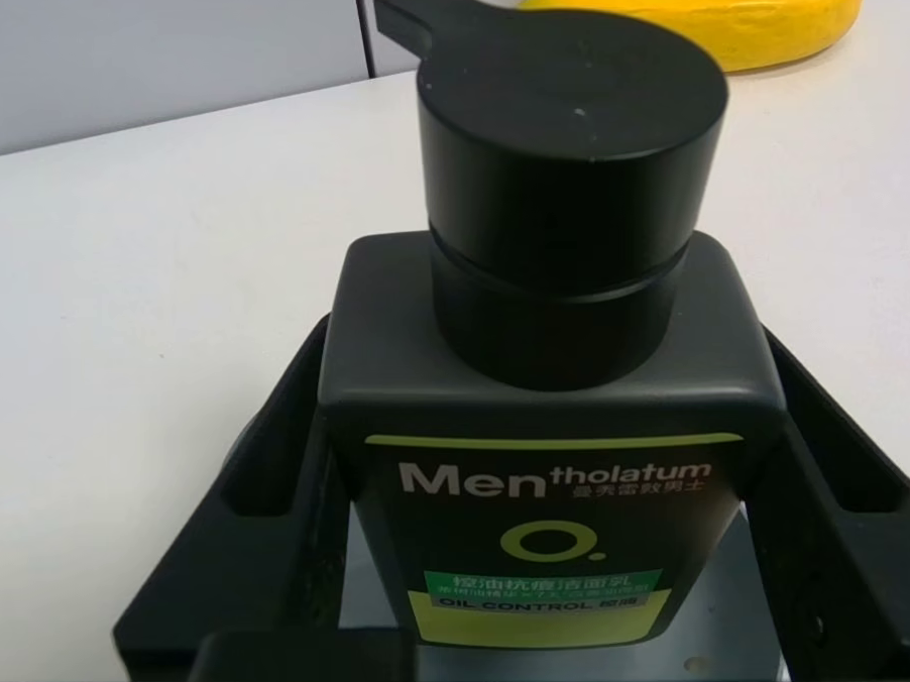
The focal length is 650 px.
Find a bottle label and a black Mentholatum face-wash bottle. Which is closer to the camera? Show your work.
Bottle label: pixel (554, 532), depth ≈ 10.4 cm
Black Mentholatum face-wash bottle: pixel (554, 401), depth ≈ 8.4 cm
Comparison: 8.4 < 10.4
Closer: black Mentholatum face-wash bottle
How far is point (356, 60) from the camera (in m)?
0.338
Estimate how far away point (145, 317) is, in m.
0.250
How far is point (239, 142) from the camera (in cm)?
31.8
